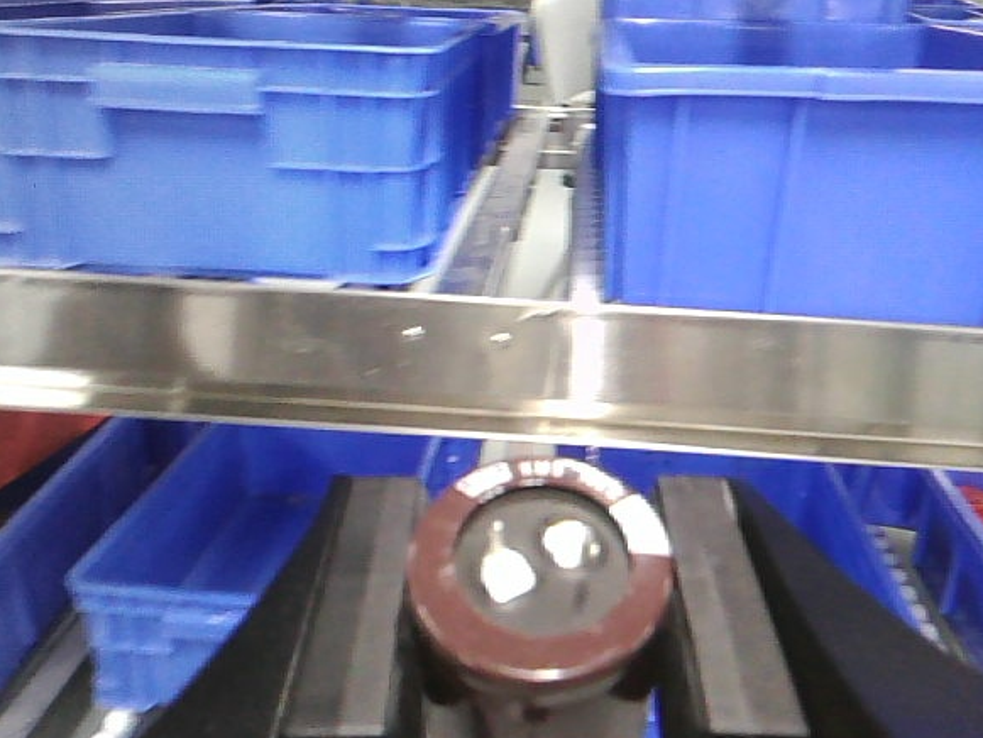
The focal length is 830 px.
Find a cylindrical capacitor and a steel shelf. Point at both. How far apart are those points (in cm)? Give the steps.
Cylindrical capacitor: at (540, 581), depth ≈ 9.1 cm
Steel shelf: at (537, 374), depth ≈ 54.2 cm
Difference in the image plane ≈ 1.3 cm
Depth difference = 54.2 - 9.1 = 45.1 cm
Distance = sqrt(difference in the image plane^2 + depth difference^2) = sqrt(1.3^2 + 45.1^2) = 45.1 cm
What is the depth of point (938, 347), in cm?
52.7
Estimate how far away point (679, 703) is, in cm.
8.6
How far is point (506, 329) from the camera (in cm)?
53.2
